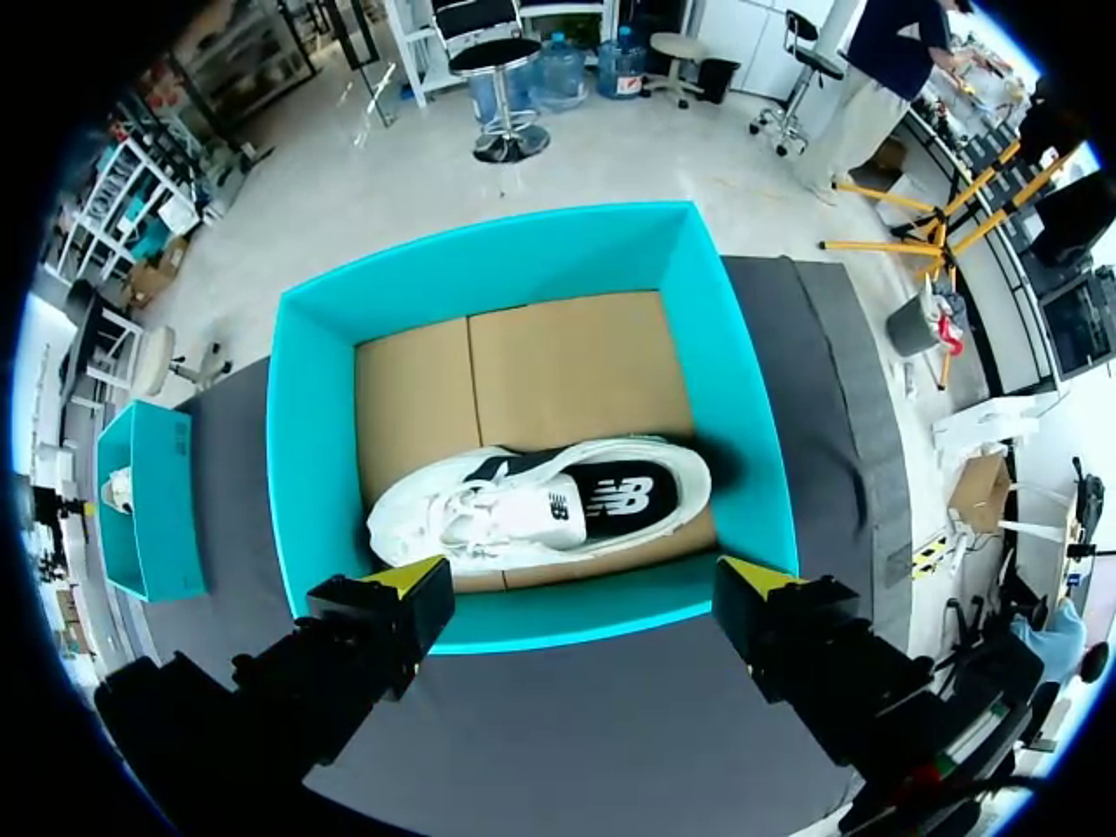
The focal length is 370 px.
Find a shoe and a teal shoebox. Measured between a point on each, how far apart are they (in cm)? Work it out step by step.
Shoe: pixel (490, 510), depth: about 25.7 cm
Teal shoebox: pixel (590, 251), depth: about 29.6 cm
Gap in the image plane: about 22.7 cm
Depth gap = 29.6 - 25.7 = 3.9 cm
Total distance = sqrt(gap in the image plane^2 + depth gap^2) = sqrt(22.7^2 + 3.9^2) = 23.0 cm
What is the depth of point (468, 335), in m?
0.362
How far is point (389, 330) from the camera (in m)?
0.350
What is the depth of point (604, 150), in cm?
139.0
